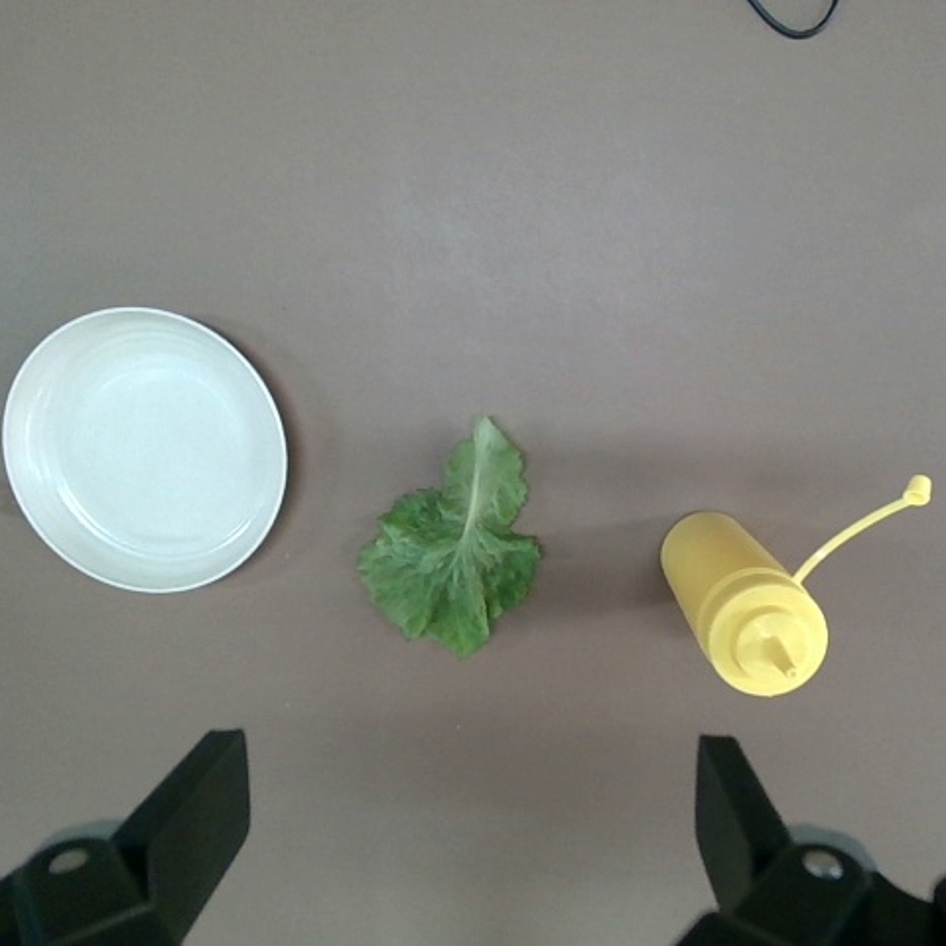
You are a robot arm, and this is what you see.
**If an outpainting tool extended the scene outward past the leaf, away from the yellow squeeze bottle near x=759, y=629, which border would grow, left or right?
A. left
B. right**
A. left

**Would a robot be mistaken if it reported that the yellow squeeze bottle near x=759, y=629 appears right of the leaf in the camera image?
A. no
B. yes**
A. no

